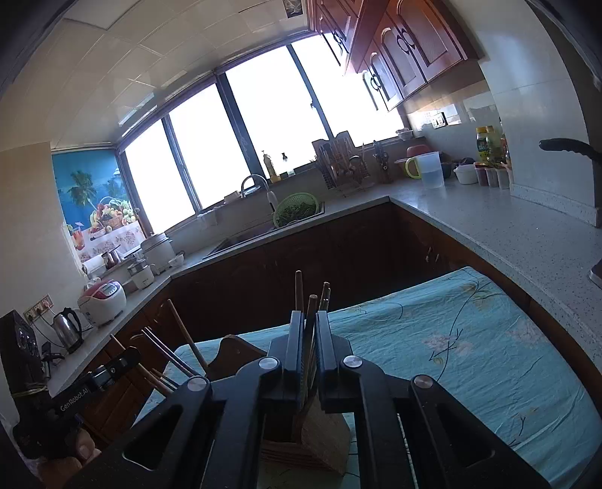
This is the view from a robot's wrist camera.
Distance of the point at <319, 447> relative to the point at <293, 162>?
A. 0.768 meters
B. 2.610 meters
C. 1.736 meters
D. 1.154 meters
C. 1.736 meters

From where this photo was taken, how far away is the point at <128, 283>?
A. 1.260 meters
B. 1.772 meters
A. 1.260 meters

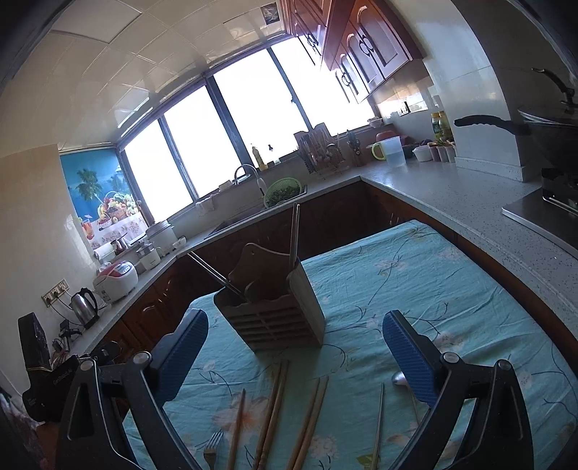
Distance of the point at <363, 135> relative to the point at <214, 364>?
A. 0.999 meters
B. 1.776 meters
B. 1.776 meters

From where this photo was taken, how far away is the point at <253, 81>?
A. 1.540 meters
B. 2.469 meters
A. 1.540 meters

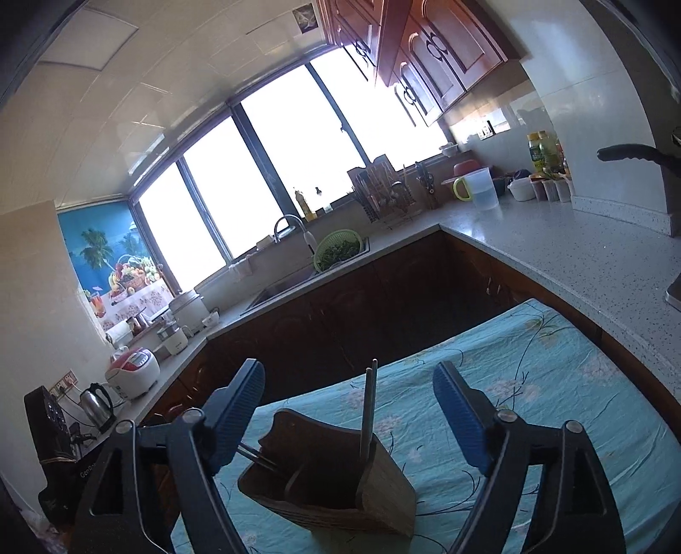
Distance of the point at <255, 262> relative to the point at <405, 299>?
A. 1.100 meters
B. 0.766 meters
A. 1.100 meters

From where this photo was taken, how far away is the point at <285, 180>?
A. 1.021 meters
B. 1.657 meters
B. 1.657 meters

